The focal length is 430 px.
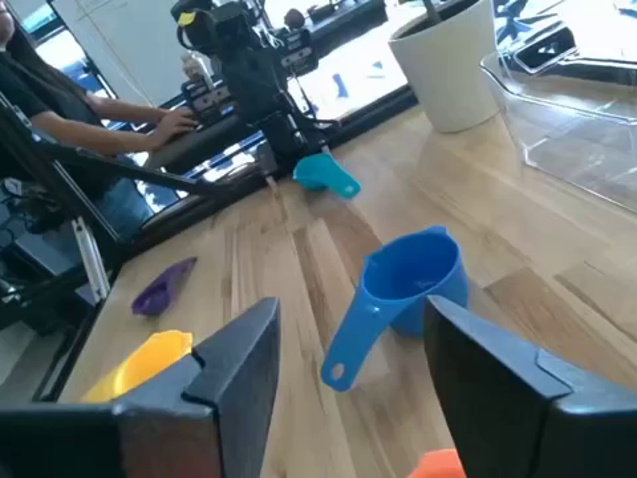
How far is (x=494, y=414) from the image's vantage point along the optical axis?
7.3cm

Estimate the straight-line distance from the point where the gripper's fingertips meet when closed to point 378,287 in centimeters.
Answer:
23.3

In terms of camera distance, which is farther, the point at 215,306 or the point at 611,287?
the point at 215,306

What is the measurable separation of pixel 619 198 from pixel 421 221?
0.550ft

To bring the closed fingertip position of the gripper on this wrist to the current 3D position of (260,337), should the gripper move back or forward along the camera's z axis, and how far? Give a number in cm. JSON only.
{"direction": "back", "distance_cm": 3.0}

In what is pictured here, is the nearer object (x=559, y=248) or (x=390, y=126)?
(x=559, y=248)

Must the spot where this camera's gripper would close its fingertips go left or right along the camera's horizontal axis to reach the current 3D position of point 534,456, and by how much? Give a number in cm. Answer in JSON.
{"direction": "right", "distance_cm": 2.2}

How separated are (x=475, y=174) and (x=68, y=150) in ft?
2.036

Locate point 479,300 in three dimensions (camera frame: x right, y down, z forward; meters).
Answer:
(0.120, 0.046, 0.320)

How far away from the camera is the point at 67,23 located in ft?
9.916

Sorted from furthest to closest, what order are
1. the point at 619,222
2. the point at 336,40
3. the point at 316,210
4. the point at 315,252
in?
the point at 336,40
the point at 316,210
the point at 315,252
the point at 619,222

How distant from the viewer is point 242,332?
3.20 inches

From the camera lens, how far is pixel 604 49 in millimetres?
534

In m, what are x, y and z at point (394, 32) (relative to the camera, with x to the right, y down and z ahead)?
(0.104, -0.283, 0.588)

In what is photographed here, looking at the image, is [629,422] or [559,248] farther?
[559,248]

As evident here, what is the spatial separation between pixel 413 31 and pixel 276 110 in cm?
24.1

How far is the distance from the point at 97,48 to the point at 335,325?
3.455m

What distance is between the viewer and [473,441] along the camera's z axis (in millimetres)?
81

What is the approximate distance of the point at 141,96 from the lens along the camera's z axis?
3.209 m

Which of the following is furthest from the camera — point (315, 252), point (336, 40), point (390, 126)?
point (336, 40)

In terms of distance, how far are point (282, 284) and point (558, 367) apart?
40.6 cm

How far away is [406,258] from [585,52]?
43.0 centimetres

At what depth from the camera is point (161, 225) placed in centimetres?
79.9

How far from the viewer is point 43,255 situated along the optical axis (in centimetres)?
84.6

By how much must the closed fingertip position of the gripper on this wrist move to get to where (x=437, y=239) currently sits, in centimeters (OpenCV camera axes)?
(8.0, -1.8, 21.9)

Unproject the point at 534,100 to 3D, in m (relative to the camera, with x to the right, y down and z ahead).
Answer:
(0.269, -0.173, 0.536)

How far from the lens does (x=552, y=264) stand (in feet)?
1.036
